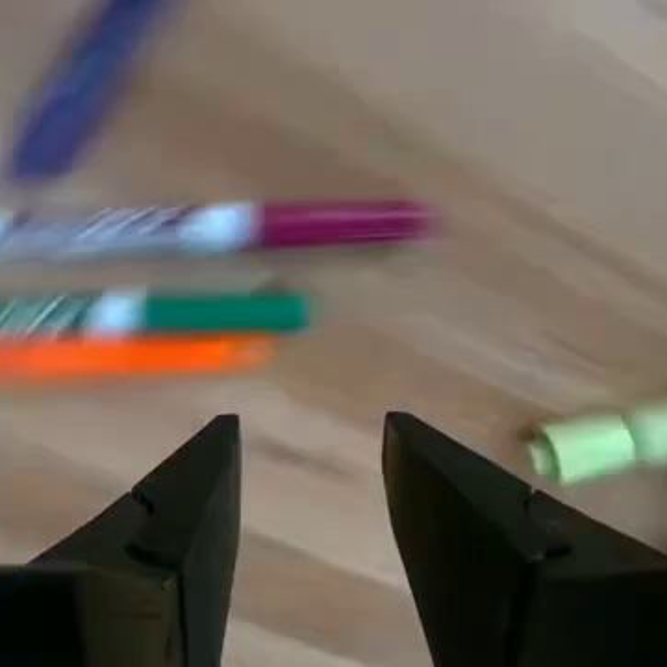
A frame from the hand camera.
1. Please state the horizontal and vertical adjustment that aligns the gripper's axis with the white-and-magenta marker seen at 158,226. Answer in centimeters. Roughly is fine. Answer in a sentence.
Go 4 cm to the left and 3 cm up.
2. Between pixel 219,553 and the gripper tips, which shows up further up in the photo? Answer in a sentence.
The gripper tips are further up in the photo.
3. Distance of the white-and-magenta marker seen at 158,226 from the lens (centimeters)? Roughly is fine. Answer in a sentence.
It's 16 cm away.
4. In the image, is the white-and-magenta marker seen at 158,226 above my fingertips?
Yes.
